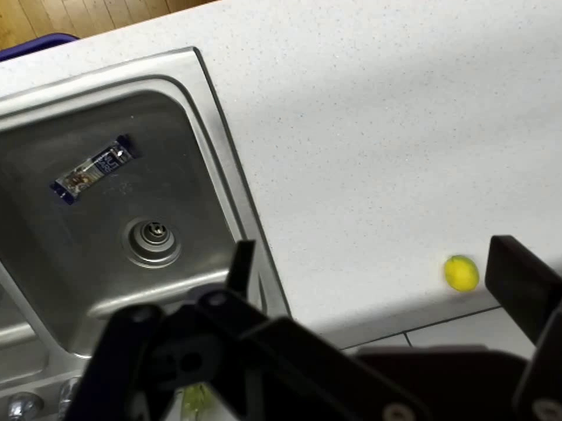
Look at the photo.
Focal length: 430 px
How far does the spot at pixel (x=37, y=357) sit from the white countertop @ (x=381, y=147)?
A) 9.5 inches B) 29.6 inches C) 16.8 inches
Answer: B) 29.6 inches
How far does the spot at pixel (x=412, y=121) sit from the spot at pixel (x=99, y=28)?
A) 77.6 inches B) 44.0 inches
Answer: B) 44.0 inches
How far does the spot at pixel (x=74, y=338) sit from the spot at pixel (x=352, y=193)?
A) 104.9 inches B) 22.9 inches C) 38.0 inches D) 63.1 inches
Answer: B) 22.9 inches
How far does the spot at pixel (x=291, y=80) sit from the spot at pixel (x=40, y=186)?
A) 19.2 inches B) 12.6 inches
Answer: A) 19.2 inches
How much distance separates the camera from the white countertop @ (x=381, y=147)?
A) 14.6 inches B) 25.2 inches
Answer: B) 25.2 inches
